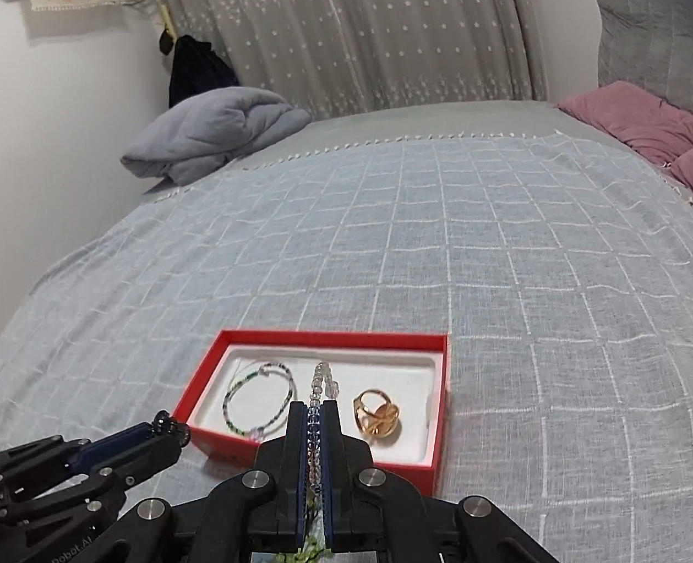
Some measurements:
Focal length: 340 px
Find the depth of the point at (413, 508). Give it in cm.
About 6.2cm

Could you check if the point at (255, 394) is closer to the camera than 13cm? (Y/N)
N

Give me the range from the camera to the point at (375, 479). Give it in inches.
About 2.8in

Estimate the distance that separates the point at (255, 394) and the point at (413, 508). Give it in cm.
About 19.3cm

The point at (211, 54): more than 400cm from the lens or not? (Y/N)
N

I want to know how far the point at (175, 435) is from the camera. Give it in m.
About 0.150m

